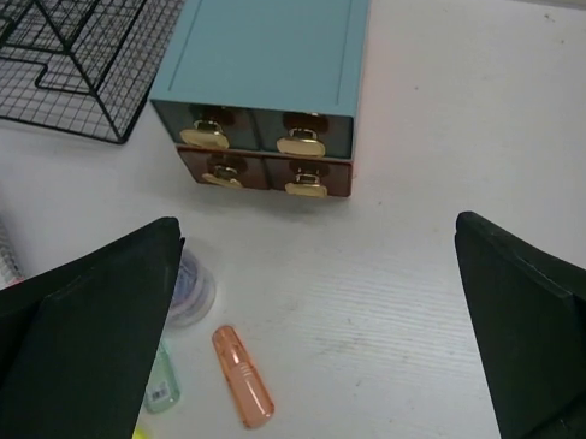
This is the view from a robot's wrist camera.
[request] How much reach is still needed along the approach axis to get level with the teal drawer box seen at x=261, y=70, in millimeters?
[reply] 221
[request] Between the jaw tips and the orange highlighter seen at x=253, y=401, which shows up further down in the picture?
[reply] the orange highlighter seen at x=253, y=401
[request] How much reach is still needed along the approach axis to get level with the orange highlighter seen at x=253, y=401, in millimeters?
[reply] 17
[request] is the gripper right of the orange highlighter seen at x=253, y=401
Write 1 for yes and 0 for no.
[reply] 1
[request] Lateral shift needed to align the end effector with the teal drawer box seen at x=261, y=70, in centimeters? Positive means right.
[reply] -5.2
